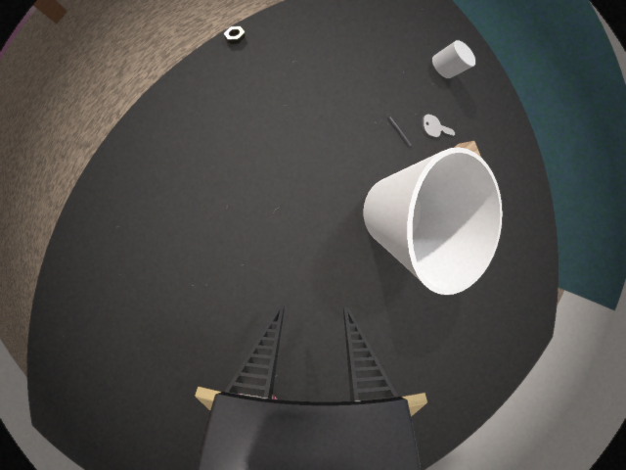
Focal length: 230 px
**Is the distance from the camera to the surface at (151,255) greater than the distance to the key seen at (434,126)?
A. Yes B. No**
B.

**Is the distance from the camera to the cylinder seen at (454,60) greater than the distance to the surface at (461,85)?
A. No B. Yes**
A.

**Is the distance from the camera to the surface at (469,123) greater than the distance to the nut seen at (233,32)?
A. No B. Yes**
B.

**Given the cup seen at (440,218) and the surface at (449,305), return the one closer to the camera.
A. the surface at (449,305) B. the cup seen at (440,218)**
B.

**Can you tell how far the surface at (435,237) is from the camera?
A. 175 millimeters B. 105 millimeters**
A.

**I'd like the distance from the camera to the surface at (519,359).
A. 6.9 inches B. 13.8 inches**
B.

